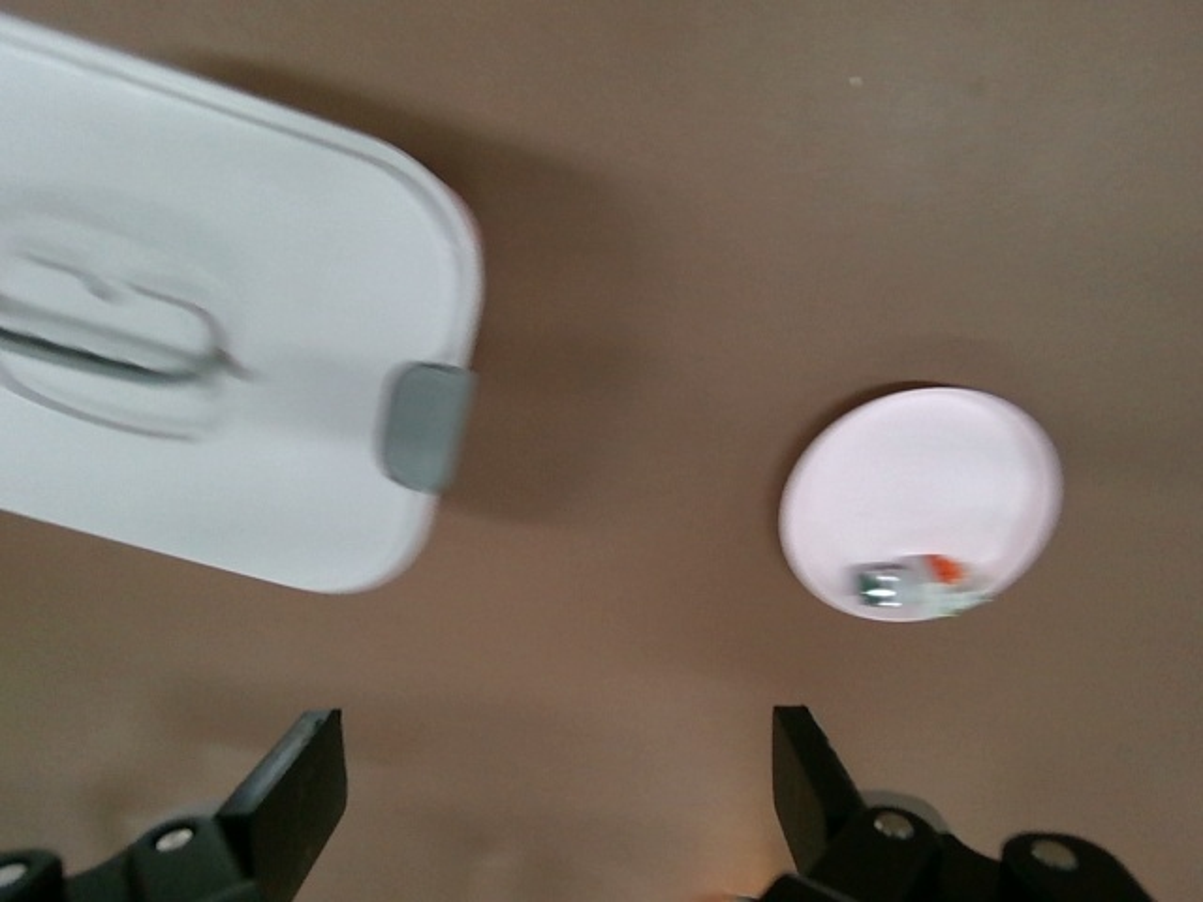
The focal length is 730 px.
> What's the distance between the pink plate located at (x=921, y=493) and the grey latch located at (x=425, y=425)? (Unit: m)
0.357 metres
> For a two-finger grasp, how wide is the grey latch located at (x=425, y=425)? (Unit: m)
0.038 metres
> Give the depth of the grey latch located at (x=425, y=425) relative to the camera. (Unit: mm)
343 millimetres
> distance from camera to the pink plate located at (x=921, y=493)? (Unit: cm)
51.6 centimetres
